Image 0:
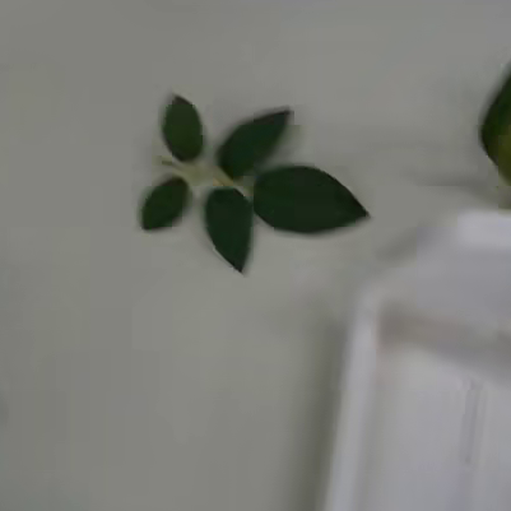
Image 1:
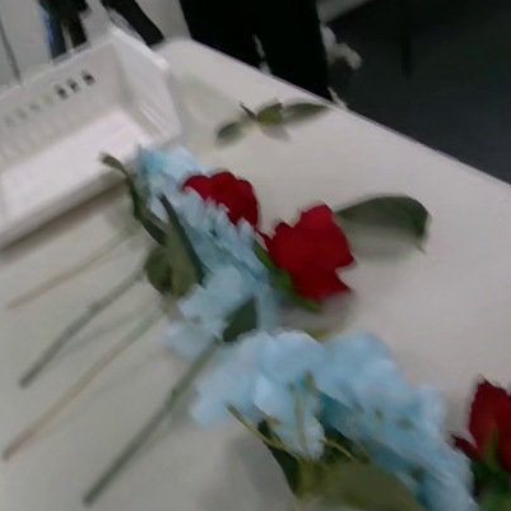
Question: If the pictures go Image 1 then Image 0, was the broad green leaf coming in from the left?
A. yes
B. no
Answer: B

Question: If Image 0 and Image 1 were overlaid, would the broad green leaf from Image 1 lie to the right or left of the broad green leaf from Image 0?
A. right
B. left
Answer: A

